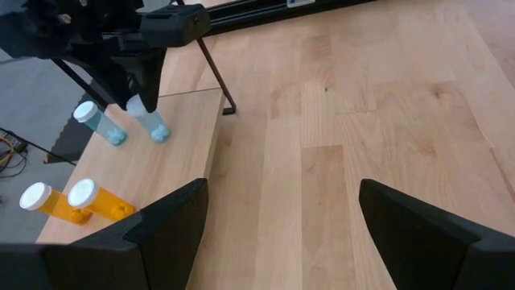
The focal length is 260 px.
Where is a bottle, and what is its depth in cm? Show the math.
Location: (88, 115)
Endpoints: (79, 105), (120, 144)
Apparent size = sqrt((120 - 79)**2 + (144 - 105)**2) = 57 px
True size ~ 6.6 cm
Depth = focal length * true size / apparent size = 260 * 6.6 / 57 = 30.1 cm
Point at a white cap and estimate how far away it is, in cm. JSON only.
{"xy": [35, 196], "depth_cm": 24.2}
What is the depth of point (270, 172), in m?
0.310
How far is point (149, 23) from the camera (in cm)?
18.6
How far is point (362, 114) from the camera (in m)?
0.318
